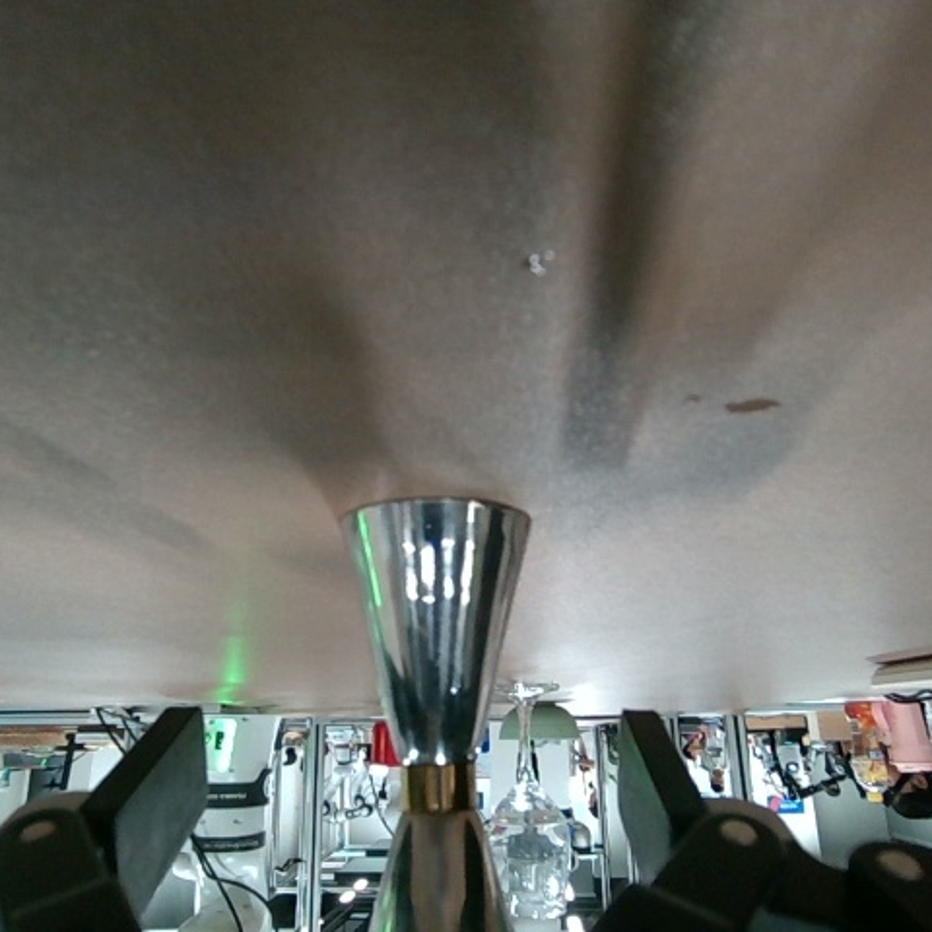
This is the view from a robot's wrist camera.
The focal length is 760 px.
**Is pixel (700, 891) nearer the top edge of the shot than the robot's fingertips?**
no

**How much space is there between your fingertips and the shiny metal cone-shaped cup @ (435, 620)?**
4.1 centimeters

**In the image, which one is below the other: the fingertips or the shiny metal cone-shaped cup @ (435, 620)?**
the fingertips

